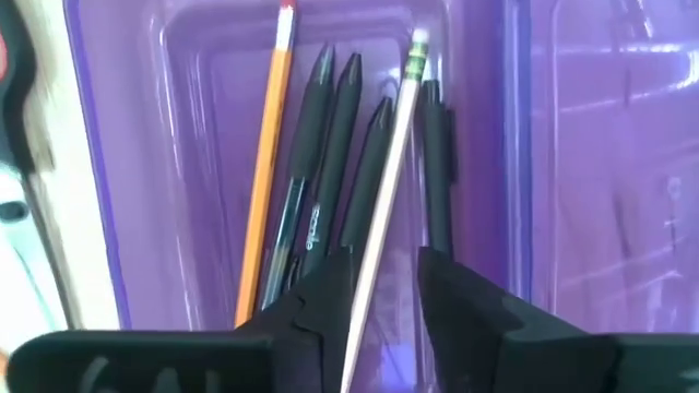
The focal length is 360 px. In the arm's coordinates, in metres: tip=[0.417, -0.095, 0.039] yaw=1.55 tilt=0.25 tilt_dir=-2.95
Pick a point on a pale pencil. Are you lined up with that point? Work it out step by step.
Pale pencil: pixel (384, 207)
Going straight down, the gripper lands at: (380, 233)
Gap right in the image ≈ 0.002 m
Gap up in the image ≈ 0.010 m
Image right, in the arm's axes = (cos(yaw), sin(yaw)) = (cos(1.55), sin(1.55)) = (0.021, 1.000)
Image up, in the arm's axes = (-sin(yaw), cos(yaw)) = (-1.000, 0.021)
Move = gap right × image right + gap up × image up = 0.002 × (0.021, 1.000) + 0.010 × (-1.000, 0.021) = (-0.010, 0.002) m
New position = tip + move = (0.417, -0.095) + (-0.010, 0.002) = (0.407, -0.093) m
Length of the move = √((-0.010)² + 0.002²) = 0.010 m
Lined up (within 0.02 m)? 0.010 < 0.02, so yes
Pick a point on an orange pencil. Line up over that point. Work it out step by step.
Orange pencil: pixel (264, 164)
Going straight down, the gripper lands at: (380, 233)
Gap right in the image ≈ -0.048 m
Gap up in the image ≈ 0.028 m
Image right, in the arm's axes = (cos(yaw), sin(yaw)) = (cos(1.55), sin(1.55)) = (0.021, 1.000)
Image up, in the arm's axes = (-sin(yaw), cos(yaw)) = (-1.000, 0.021)
Move = gap right × image right + gap up × image up = -0.048 × (0.021, 1.000) + 0.028 × (-1.000, 0.021) = (-0.029, -0.047) m
New position = tip + move = (0.417, -0.095) + (-0.029, -0.047) = (0.388, -0.142) m
Length of the move = √((-0.029)² + (-0.047)²) = 0.055 m
Lined up already (within 0.02 m)? 0.055 ≥ 0.02, so no
